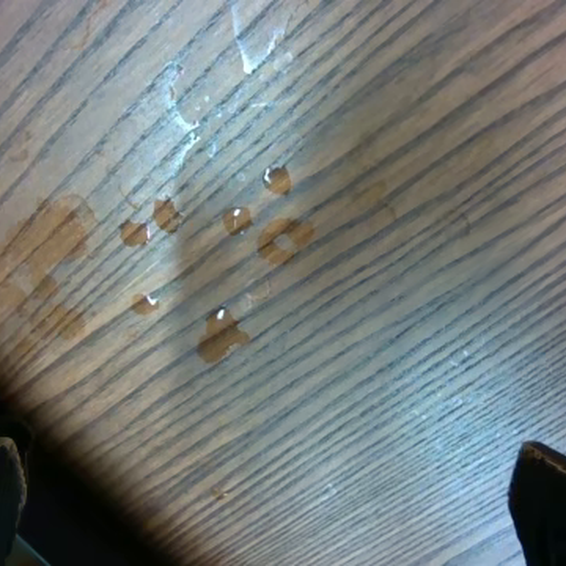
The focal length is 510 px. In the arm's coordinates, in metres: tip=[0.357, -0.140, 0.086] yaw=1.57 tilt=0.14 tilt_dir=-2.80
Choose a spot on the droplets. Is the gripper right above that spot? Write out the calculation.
Droplets: pixel (238, 219)
Going straight down, the gripper lands at: (277, 301)
Gap right in the image ≈ -0.013 m
Gap up in the image ≈ 0.029 m
Image right, in the arm's axes = (cos(yaw), sin(yaw)) = (cos(1.57), sin(1.57)) = (0.001, 1.000)
Image up, in the arm's axes = (-sin(yaw), cos(yaw)) = (-1.000, 0.001)
Move = gap right × image right + gap up × image up = -0.013 × (0.001, 1.000) + 0.029 × (-1.000, 0.001) = (-0.029, -0.013) m
Target = tip + move = (0.357, -0.140) + (-0.029, -0.013) = (0.328, -0.153) m
Distance to move = √((-0.029)² + (-0.013)²) = 0.032 m
Lined up (within 0.02 m)? 0.032 ≥ 0.02, so no
